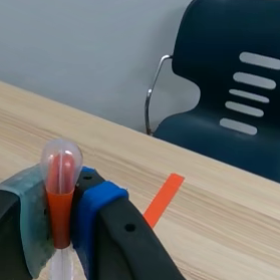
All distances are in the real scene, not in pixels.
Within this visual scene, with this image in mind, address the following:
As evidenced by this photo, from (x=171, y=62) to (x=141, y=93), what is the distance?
6.11 inches

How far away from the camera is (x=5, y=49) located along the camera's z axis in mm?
1105

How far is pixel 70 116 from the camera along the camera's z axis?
0.63 meters

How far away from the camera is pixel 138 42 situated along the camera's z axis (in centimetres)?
114.9

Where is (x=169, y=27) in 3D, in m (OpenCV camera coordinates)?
(0.081, -0.311, 1.133)

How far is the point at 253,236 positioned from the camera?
0.48m

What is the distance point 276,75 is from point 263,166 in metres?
0.23

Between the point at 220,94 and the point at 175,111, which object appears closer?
the point at 220,94

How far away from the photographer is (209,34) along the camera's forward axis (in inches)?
40.71

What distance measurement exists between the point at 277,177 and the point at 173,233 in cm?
65.2

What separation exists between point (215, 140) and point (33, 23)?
59.5 cm

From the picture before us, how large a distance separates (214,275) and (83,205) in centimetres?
36.9

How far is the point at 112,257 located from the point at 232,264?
0.39m

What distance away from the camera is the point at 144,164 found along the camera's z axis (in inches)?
22.01

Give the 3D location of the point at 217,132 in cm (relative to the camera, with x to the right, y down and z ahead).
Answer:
(22.0, -2.1, 116.5)

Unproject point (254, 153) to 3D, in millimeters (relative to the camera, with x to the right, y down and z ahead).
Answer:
(309, 38, 1106)

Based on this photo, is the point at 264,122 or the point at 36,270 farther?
the point at 264,122

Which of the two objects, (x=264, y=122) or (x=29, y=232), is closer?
(x=29, y=232)

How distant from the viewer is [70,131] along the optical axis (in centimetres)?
60.1

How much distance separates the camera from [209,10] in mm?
1018

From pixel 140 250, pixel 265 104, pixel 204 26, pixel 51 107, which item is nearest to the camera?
pixel 140 250

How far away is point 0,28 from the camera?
3.487 ft

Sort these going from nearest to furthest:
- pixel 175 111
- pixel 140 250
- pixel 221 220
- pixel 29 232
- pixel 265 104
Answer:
pixel 140 250, pixel 29 232, pixel 221 220, pixel 265 104, pixel 175 111
